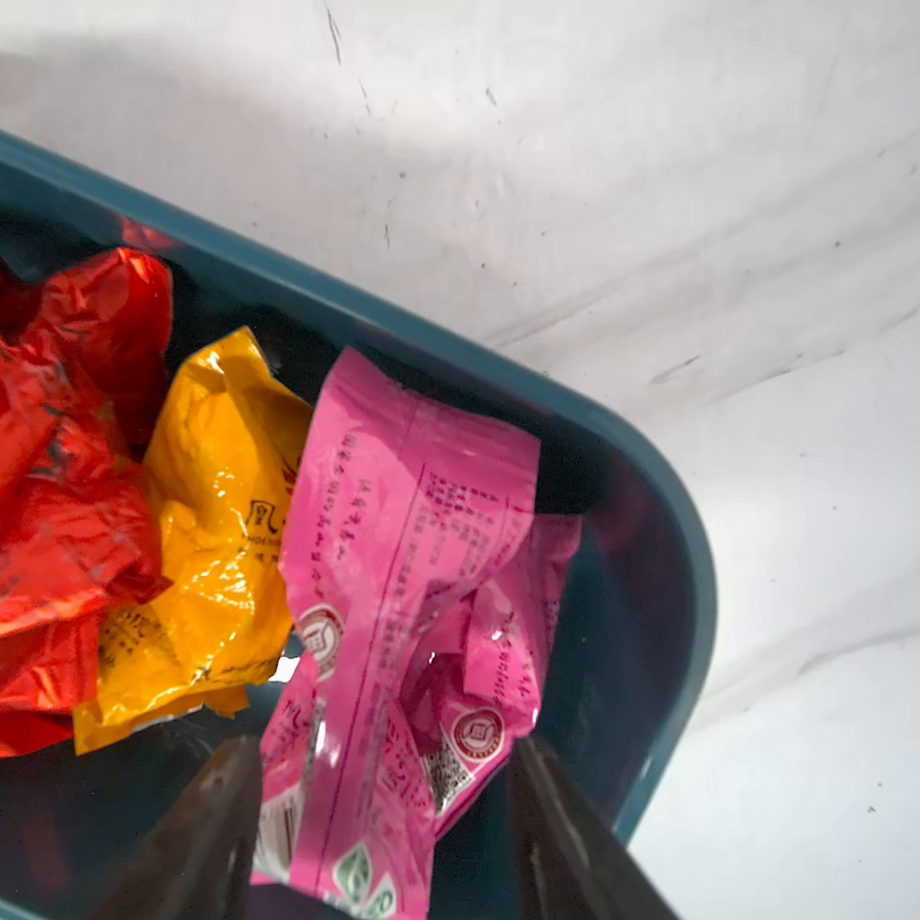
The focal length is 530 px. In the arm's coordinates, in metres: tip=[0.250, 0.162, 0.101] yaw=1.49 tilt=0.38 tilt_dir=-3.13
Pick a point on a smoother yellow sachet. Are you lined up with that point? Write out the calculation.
Smoother yellow sachet: at (182, 650)
Spot straight below the gripper: (394, 737)
Gap right in the image ≈ -0.054 m
Gap up in the image ≈ 0.005 m
Image right, in the arm's axes = (cos(yaw), sin(yaw)) = (cos(1.49), sin(1.49)) = (0.081, 0.997)
Image up, in the arm's axes = (-sin(yaw), cos(yaw)) = (-0.997, 0.081)
Move = gap right × image right + gap up × image up = -0.054 × (0.081, 0.997) + 0.005 × (-0.997, 0.081) = (-0.009, -0.053) m
Target = tip + move = (0.250, 0.162) + (-0.009, -0.053) = (0.241, 0.109) m
Length of the move = √((-0.009)² + (-0.053)²) = 0.054 m
Lined up (within 0.02 m)? 0.054 ≥ 0.02, so no
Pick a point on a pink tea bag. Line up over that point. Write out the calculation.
Pink tea bag: at (412, 510)
Spot straight below the gripper: (394, 737)
Gap right in the image ≈ 0.004 m
Gap up in the image ≈ 0.042 m
Image right, in the arm's axes = (cos(yaw), sin(yaw)) = (cos(1.49), sin(1.49)) = (0.081, 0.997)
Image up, in the arm's axes = (-sin(yaw), cos(yaw)) = (-0.997, 0.081)
Move = gap right × image right + gap up × image up = 0.004 × (0.081, 0.997) + 0.042 × (-0.997, 0.081) = (-0.042, 0.007) m
Target = tip + move = (0.250, 0.162) + (-0.042, 0.007) = (0.208, 0.169) m
Length of the move = √((-0.042)² + 0.007²) = 0.043 m
Lined up to begin with (within 0.02 m)? 0.043 ≥ 0.02, so no
